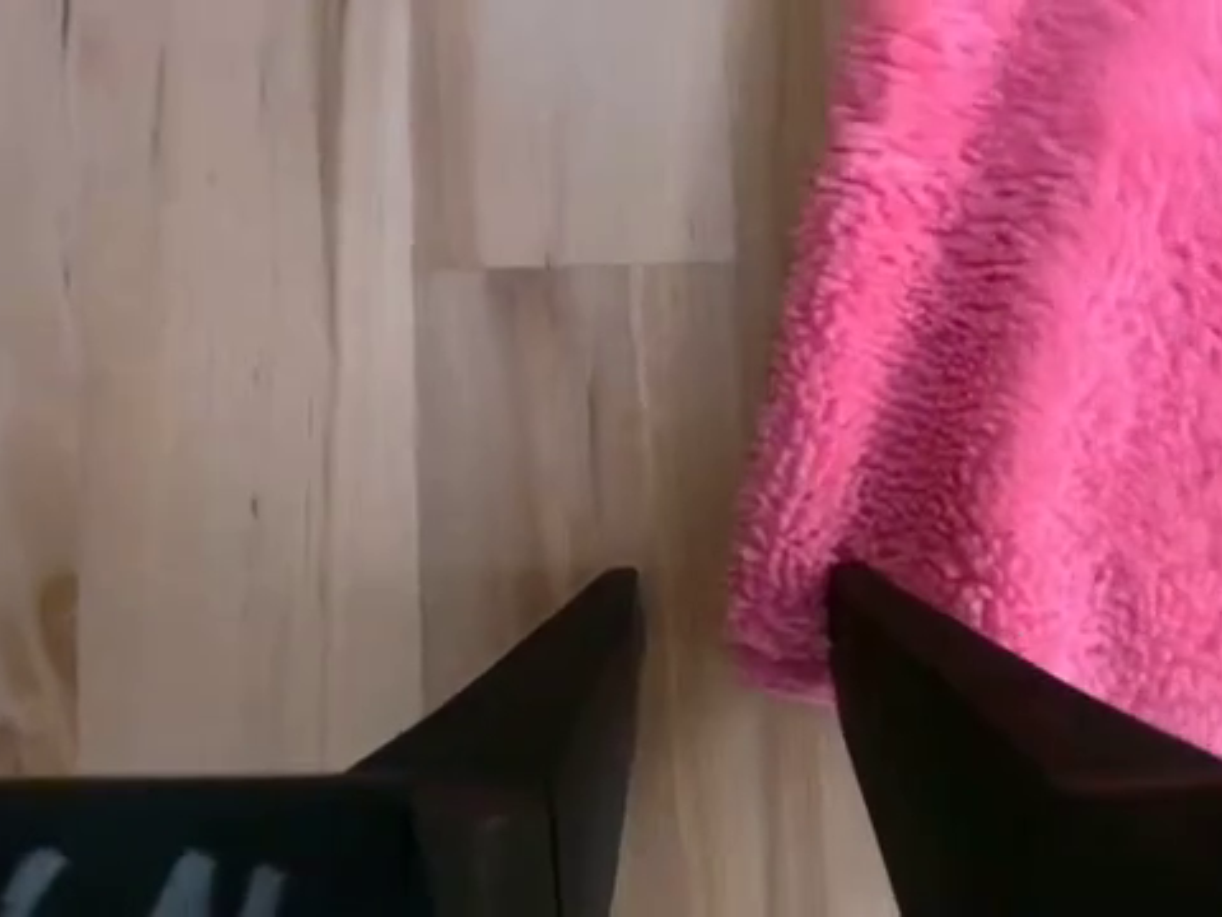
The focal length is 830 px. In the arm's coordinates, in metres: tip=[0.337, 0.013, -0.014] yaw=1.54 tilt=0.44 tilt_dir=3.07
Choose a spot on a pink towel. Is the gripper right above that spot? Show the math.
Pink towel: pixel (1113, 421)
Going straight down, the gripper lands at: (739, 602)
Gap right in the picture ~ 0.050 m
Gap up in the picture ~ 0.024 m
Picture right, in the arm's axes = (cos(yaw), sin(yaw)) = (cos(1.54), sin(1.54)) = (0.031, 1.000)
Picture up, in the arm's axes = (-sin(yaw), cos(yaw)) = (-1.000, 0.031)
Move = gap right * picture right + gap up * picture up = 0.050 * (0.031, 1.000) + 0.024 * (-1.000, 0.031) = (-0.022, 0.051) m
Goal = tip + move = (0.337, 0.013) + (-0.022, 0.051) = (0.315, 0.064) m
Length of the move = sqrt((-0.022)**2 + 0.051**2) = 0.056 m
Lined up (within 0.02 m)? 0.056 >= 0.02, so no
